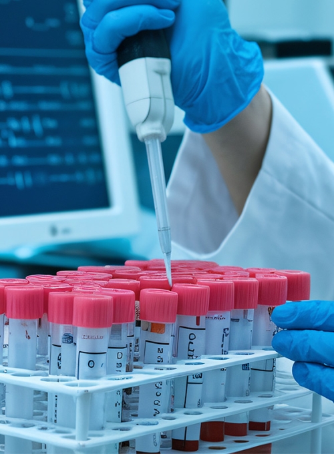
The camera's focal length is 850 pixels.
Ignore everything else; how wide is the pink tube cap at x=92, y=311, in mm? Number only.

16

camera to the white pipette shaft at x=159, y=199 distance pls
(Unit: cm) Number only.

44.1

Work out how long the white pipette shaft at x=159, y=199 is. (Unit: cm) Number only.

7.6

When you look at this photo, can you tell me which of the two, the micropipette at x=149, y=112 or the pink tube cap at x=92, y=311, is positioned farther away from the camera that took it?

micropipette

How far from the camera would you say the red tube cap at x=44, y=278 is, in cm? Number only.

42.2

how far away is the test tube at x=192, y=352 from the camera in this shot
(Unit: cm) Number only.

38.6

